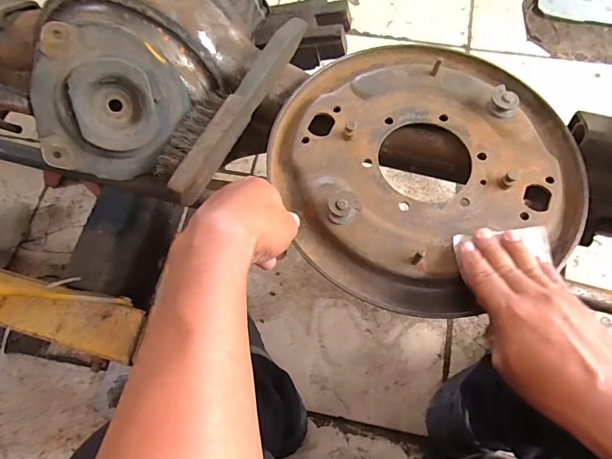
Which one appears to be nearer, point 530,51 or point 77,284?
point 77,284

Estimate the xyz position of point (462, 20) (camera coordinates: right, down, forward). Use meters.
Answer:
(0.357, -0.478, 0.931)

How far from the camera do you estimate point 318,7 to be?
2.200 feet

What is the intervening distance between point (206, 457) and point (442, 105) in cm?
39.1

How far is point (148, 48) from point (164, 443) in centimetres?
34.9

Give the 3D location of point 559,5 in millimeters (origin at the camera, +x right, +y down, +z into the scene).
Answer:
(575, -509, 925)

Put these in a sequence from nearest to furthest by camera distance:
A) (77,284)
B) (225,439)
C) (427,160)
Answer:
1. (225,439)
2. (427,160)
3. (77,284)

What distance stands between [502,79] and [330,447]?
0.57m

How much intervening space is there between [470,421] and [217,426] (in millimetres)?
478

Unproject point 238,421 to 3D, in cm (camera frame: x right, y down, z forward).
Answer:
(-3.4, 9.6, 20.2)

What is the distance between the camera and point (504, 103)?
0.41m

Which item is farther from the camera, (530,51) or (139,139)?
(530,51)

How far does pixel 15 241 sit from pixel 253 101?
1.956ft

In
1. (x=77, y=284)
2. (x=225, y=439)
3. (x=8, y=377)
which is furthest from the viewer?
(x=8, y=377)

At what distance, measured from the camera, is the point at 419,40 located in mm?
921

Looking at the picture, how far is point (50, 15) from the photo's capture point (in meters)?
0.44

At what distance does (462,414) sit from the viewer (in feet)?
1.82

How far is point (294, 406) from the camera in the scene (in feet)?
1.86

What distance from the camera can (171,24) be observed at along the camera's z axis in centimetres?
41.2

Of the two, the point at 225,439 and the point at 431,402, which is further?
the point at 431,402

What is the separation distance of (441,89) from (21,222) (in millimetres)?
737

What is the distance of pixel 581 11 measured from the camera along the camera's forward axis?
0.92 metres

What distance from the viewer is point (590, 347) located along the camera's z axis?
261mm
